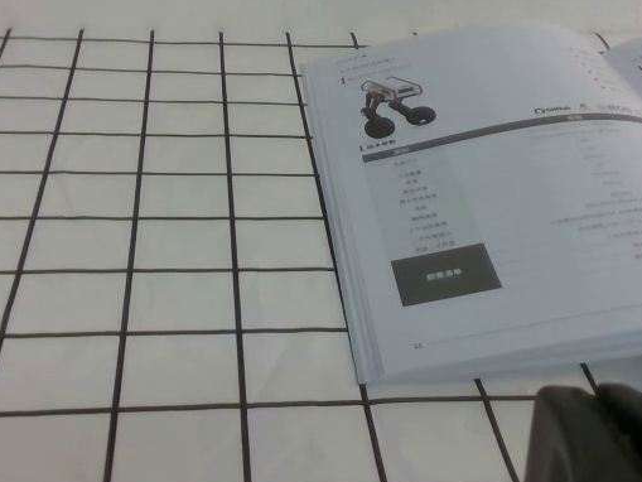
straight-line distance the surface at <461, 292> to the surface at <334, 182>:
10.3 centimetres
3D distance between the surface at <114, 143> and the surface at <64, 381>:
16.4 centimetres
distance camera to the surface at <461, 292>:
33.0 centimetres
the surface at <112, 208> distance to camera:
37.0 centimetres
Euclidean distance the surface at <235, 186> to the surface at <112, 208>:
6.4 centimetres
the surface at <235, 186> depth (from camera):
39.5 centimetres
lens-to-surface at <563, 109> distance:
41.4 centimetres
the surface at <64, 381> distance from lens:
28.8 centimetres
